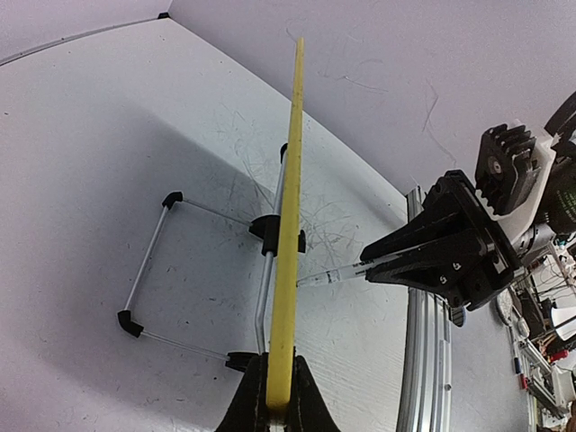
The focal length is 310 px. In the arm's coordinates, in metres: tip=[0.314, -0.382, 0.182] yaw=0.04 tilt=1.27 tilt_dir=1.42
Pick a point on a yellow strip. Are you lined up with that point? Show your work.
Yellow strip: at (281, 357)
Spot straight below the gripper: (167, 405)
Error right in the picture ~ -0.014 m, ignoring height (the point only appears right of the landing spot because of the viewpoint)
Error up in the picture ~ -0.005 m, ignoring height (the point only appears above the landing spot because of the viewpoint)
Picture right, in the arm's axes = (cos(yaw), sin(yaw)) = (cos(0.04), sin(0.04)) = (0.999, 0.040)
Picture up, in the arm's axes = (-sin(yaw), cos(yaw)) = (-0.040, 0.999)
Move = error right * picture right + error up * picture up = -0.014 * (0.999, 0.040) + (-0.005) * (-0.040, 0.999) = (-0.014, -0.006) m
Goal = tip + move = (0.314, -0.382) + (-0.014, -0.006) = (0.300, -0.388) m
Distance to move = sqrt((-0.014)**2 + (-0.006)**2) = 0.015 m
Lined up (within 0.02 m)? 0.015 < 0.02, so yes
